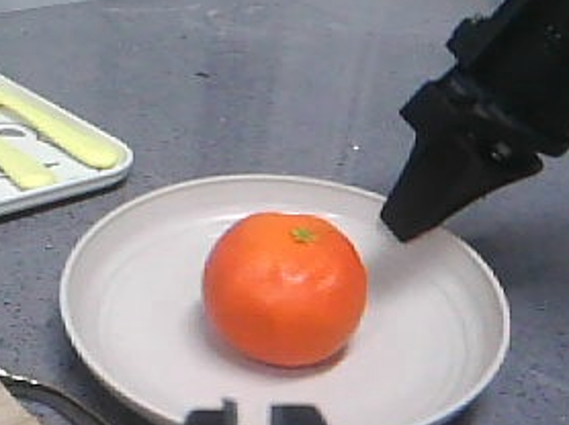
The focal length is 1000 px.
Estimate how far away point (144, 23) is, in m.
0.891
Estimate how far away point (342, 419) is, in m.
0.417
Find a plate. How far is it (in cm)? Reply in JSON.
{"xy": [428, 344], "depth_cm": 47.2}
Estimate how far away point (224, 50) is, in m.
0.859
